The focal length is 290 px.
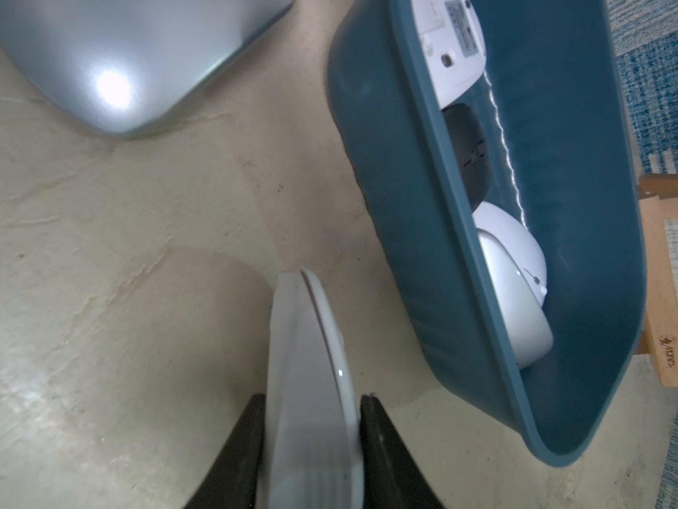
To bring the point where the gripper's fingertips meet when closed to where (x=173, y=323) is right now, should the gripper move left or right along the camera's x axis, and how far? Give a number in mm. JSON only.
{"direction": "left", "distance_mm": 60}

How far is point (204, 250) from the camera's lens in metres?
0.117

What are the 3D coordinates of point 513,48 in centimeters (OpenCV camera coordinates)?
(11.5, -12.8, 19.9)

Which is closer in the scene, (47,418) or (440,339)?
(47,418)

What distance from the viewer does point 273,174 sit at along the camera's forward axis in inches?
5.26

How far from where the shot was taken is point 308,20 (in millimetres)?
143

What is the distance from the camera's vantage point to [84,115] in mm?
87

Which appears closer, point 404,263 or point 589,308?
point 404,263

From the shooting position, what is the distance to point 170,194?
4.32 inches

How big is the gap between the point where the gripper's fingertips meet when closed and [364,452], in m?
0.021

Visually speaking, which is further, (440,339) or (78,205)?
(440,339)

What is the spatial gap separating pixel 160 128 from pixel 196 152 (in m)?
0.015

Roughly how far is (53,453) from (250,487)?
8.3 cm

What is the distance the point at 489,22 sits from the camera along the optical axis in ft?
0.645

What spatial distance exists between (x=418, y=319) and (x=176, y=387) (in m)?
0.127

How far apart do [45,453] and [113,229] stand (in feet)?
0.245

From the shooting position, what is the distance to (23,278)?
0.086 m

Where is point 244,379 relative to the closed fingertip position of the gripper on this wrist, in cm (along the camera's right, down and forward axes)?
(-3.5, 0.3, 3.1)

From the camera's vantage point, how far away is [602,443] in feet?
1.158

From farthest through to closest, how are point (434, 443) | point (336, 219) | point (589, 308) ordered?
point (589, 308), point (434, 443), point (336, 219)

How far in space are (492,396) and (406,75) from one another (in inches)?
5.36

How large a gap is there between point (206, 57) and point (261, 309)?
0.097 meters

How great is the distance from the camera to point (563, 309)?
23.2 centimetres

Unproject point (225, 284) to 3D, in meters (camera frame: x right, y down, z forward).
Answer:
(-0.050, 0.012, 0.122)

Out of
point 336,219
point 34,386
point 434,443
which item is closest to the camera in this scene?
point 34,386

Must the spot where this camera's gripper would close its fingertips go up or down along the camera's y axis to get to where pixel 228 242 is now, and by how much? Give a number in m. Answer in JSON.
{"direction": "up", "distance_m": 0.055}

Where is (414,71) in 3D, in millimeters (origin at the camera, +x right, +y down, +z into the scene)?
(23, -53, 92)
